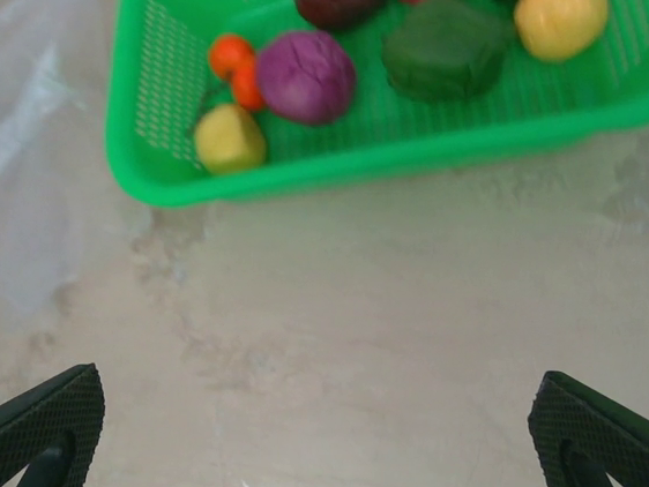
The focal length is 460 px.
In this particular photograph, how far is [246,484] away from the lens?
324 millimetres

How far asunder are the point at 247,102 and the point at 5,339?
32.1 cm

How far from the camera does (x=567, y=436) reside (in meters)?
0.08

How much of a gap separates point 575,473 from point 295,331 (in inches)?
10.65

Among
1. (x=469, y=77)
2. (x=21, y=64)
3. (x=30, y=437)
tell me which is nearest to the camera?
(x=30, y=437)

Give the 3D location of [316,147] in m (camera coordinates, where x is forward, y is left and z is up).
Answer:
(0.377, 0.006, 0.080)

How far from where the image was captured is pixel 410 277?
330 millimetres

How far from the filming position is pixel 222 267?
0.38 meters

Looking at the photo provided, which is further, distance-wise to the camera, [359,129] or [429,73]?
[359,129]

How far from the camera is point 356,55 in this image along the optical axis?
1.274 feet

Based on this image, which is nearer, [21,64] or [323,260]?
[323,260]

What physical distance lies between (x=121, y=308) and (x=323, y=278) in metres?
0.19

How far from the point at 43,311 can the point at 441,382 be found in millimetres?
361

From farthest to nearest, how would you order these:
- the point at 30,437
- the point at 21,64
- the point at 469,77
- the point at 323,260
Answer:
the point at 21,64, the point at 323,260, the point at 469,77, the point at 30,437

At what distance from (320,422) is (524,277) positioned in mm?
173

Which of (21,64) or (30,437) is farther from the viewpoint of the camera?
(21,64)

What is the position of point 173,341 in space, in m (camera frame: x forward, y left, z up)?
(0.371, 0.124, -0.080)

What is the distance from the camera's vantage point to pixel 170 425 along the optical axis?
35.2cm

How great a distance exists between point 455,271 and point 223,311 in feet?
0.60

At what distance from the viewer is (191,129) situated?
0.38m

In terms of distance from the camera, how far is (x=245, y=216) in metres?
0.38

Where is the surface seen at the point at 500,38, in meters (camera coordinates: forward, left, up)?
(0.305, -0.118, 0.138)

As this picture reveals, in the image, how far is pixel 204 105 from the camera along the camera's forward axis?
398 millimetres
